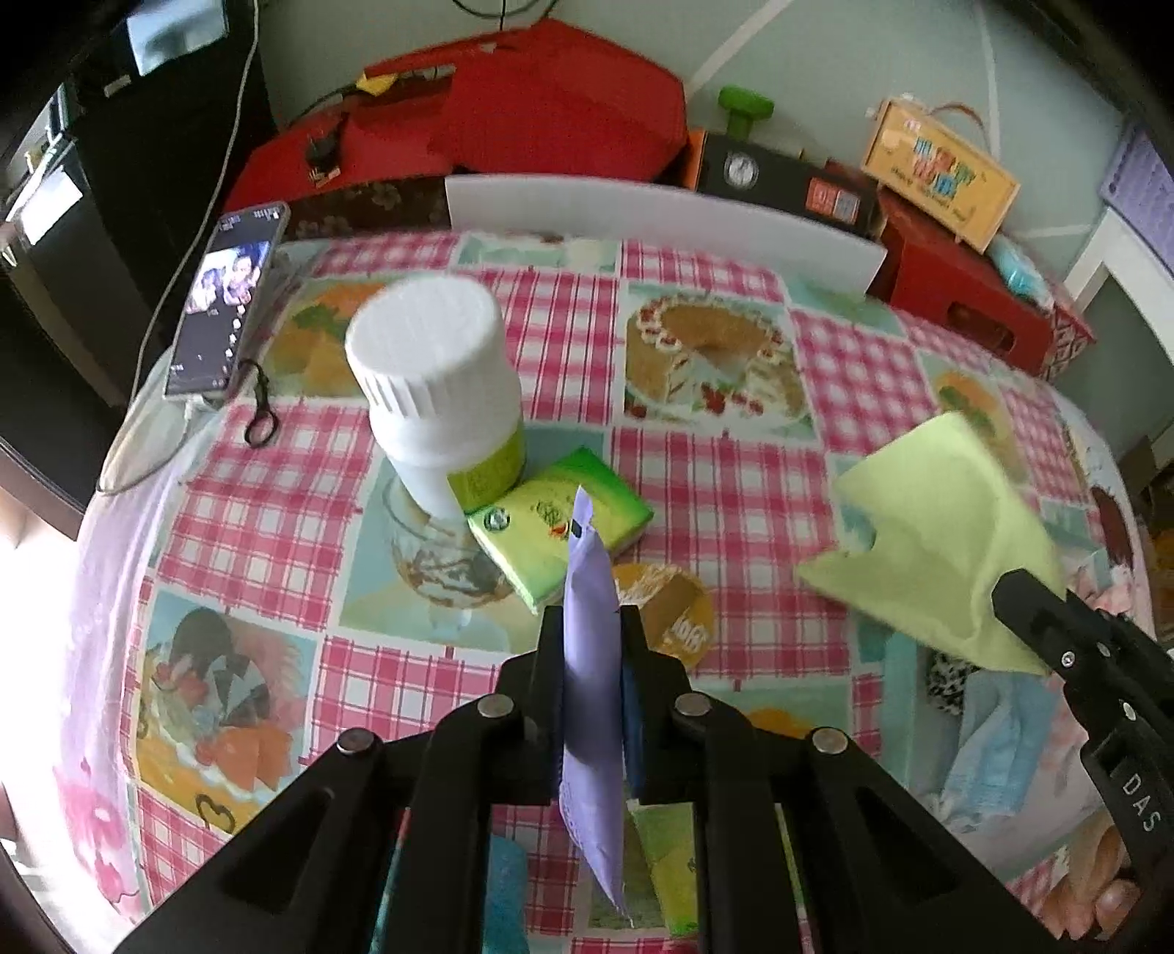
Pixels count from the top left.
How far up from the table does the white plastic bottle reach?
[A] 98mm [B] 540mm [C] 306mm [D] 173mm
A
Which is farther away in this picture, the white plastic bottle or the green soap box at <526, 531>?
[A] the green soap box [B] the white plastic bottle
A
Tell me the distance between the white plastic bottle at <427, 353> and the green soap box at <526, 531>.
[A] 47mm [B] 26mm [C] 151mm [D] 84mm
D
